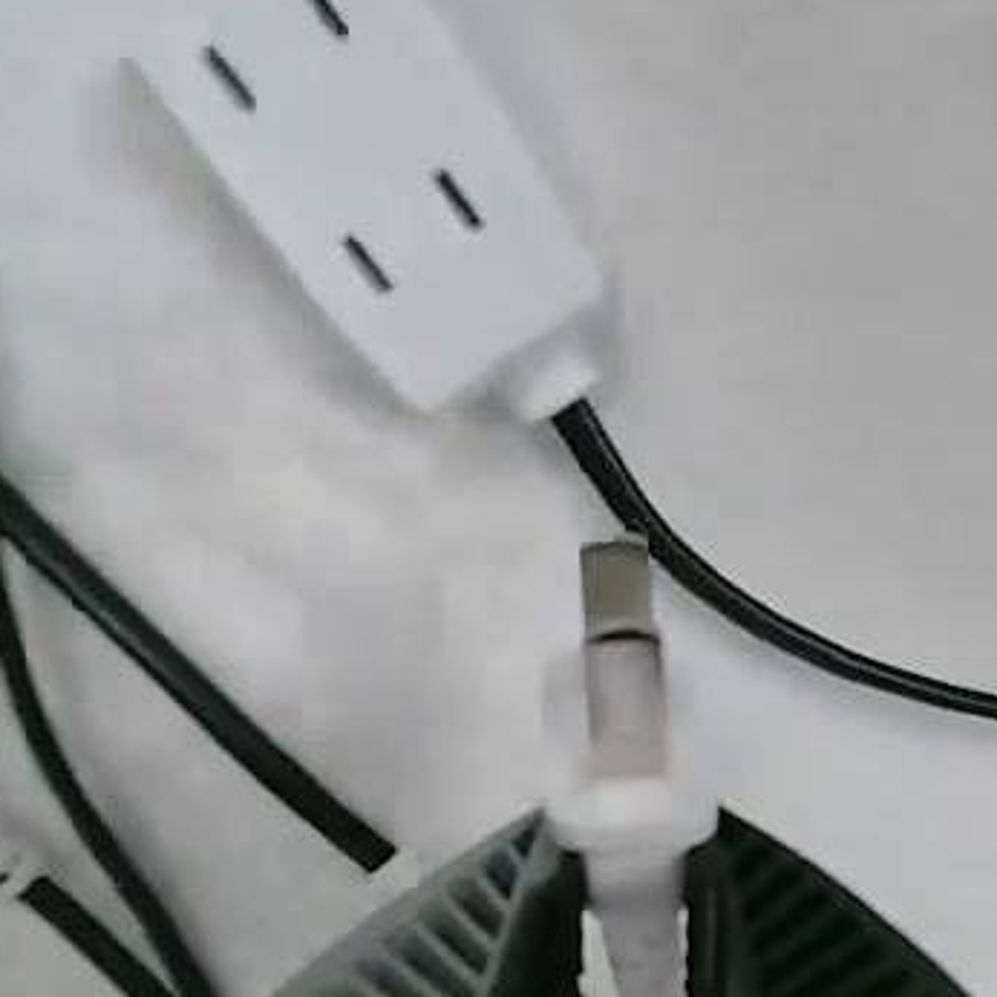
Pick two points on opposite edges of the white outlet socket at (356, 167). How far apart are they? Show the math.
Actual span ≈ 2.8 cm
Endpoints: (259, 232), (485, 83)
Span in pixels = √((485 - 259)² + (232 - 83)²) = 271 px
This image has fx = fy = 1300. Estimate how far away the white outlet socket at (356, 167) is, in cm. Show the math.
Depth = focal length × actual span / span in pixels = 1300 × 2.8 / 271 = 13.4 cm
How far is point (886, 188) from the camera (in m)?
0.15
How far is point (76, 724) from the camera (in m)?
0.18
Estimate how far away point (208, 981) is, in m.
0.20
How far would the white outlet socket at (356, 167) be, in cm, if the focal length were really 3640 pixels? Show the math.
Depth = focal length × actual span / span in pixels = 3640 × 2.8 / 271 = 37.6 cm
